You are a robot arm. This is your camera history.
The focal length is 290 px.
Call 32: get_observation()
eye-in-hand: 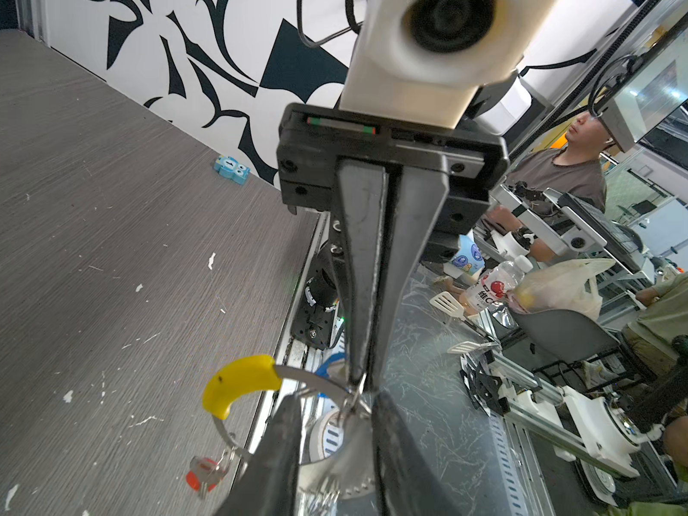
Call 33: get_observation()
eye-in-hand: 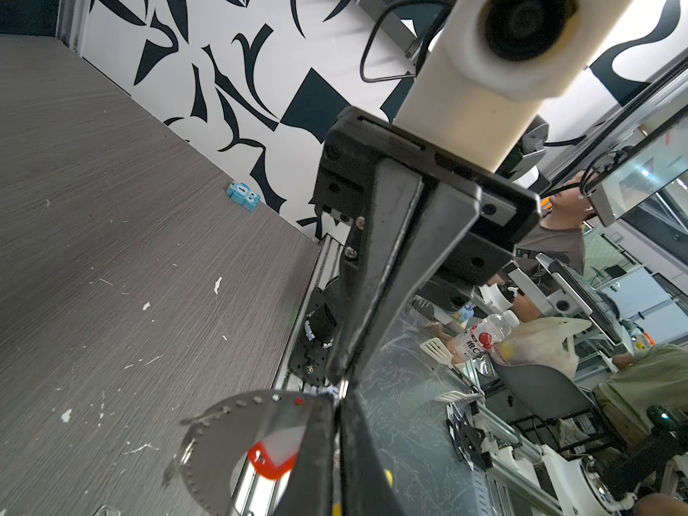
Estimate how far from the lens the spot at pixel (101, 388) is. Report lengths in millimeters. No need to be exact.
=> It's about 312 millimeters away.
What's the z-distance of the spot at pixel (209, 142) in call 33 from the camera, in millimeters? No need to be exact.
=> Depth: 718 millimeters.
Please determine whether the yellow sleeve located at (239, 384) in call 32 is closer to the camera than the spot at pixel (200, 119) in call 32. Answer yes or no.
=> Yes.
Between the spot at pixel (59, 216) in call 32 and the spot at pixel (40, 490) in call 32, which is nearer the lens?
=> The spot at pixel (40, 490) in call 32, by the look of it.
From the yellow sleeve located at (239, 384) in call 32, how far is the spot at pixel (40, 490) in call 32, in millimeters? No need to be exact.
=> It's about 297 millimeters.
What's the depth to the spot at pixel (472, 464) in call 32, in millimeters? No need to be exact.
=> Roughly 518 millimeters.
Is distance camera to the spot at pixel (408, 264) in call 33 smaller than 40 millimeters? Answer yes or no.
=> No.
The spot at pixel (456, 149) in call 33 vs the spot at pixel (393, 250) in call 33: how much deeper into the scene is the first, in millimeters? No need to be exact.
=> 24 millimeters, approximately.
